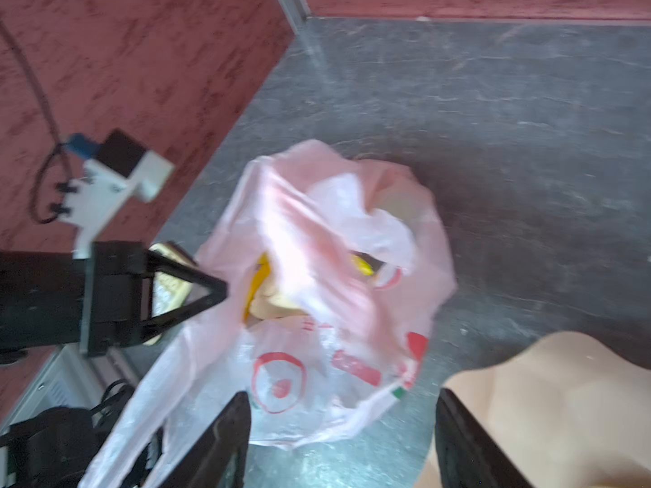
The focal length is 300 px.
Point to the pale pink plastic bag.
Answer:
(322, 278)

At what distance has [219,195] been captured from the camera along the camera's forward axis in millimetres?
560

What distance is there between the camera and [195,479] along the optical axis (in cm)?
6.3

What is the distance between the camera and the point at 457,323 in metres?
0.320

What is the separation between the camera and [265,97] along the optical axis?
619 millimetres

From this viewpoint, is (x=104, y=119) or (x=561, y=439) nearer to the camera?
(x=561, y=439)

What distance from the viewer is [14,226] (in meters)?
0.478

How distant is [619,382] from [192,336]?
1.094ft

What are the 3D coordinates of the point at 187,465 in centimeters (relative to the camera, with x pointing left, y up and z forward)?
(2.9, -4.4, 6.6)

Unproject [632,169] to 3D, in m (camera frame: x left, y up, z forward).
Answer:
(-0.322, 0.073, 0.303)

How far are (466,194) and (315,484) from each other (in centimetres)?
34.9

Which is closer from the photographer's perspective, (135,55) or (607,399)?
(607,399)

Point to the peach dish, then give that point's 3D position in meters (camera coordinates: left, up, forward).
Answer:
(590, 396), at (-0.209, -0.112, 0.234)

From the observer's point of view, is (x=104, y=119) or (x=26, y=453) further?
(x=104, y=119)

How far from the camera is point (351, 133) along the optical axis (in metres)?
0.483

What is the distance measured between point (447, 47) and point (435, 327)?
41.0cm

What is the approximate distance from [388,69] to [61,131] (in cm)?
52.4

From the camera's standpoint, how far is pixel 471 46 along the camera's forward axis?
0.449 meters

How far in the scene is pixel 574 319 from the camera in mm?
279
